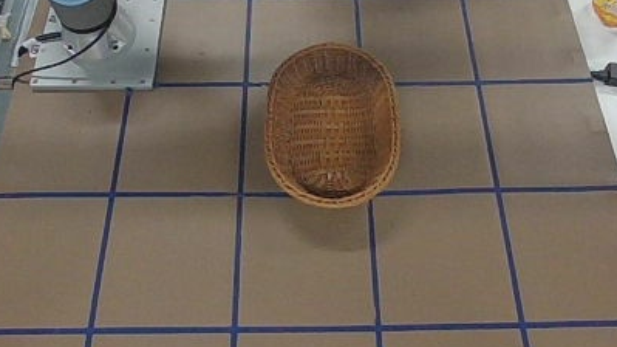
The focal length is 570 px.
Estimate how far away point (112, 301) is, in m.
0.97
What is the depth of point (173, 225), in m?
1.03
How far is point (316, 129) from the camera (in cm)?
110.9
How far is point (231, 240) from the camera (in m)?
1.02
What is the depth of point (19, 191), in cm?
106.2
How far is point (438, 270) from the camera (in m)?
0.99
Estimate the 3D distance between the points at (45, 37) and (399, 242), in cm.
84.5
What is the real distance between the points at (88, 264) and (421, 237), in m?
0.59
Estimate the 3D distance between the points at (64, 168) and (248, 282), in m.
0.42
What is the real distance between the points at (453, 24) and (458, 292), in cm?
57.9
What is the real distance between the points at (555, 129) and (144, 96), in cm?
82.5
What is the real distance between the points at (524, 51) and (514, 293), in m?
0.51
